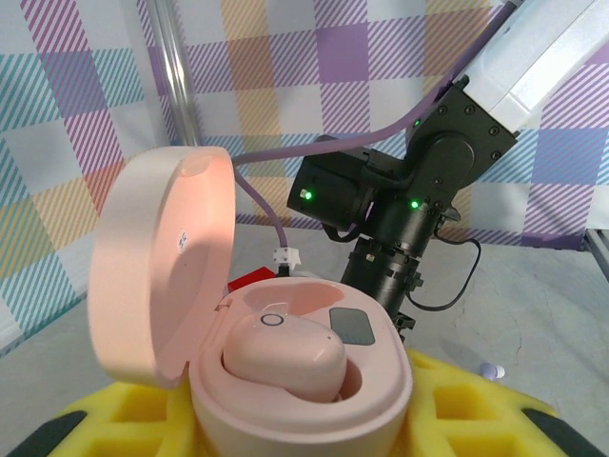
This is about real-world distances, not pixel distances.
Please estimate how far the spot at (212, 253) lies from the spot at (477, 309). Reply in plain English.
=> Around 44.2 cm, point to point.
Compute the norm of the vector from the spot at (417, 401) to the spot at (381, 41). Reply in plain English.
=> Roughly 64.3 cm.
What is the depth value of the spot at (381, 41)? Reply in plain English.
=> It's roughly 60.0 cm from the lens.
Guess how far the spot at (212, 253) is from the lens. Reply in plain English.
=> Somewhere near 9.7 cm.
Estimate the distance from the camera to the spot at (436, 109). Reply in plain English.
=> It's about 25.1 cm away.
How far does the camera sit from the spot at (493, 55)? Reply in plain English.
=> Its depth is about 23.7 cm.
